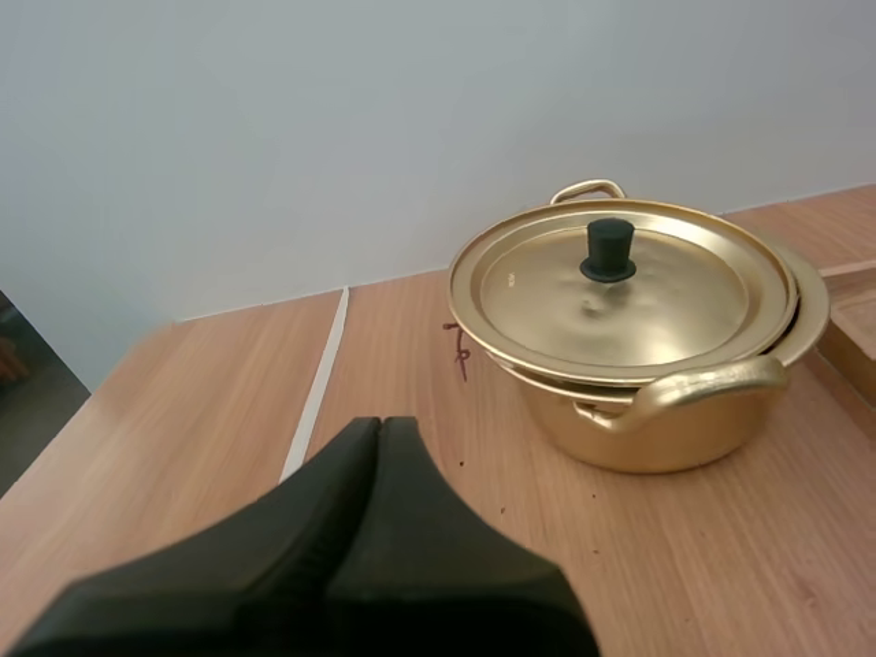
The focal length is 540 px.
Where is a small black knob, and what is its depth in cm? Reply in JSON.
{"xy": [609, 236], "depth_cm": 25.4}
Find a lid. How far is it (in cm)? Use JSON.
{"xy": [659, 290], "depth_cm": 25.7}
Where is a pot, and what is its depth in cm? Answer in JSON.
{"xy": [664, 393], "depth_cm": 18.3}
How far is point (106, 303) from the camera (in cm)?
53.2
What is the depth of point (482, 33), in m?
0.386
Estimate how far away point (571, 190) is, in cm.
34.6
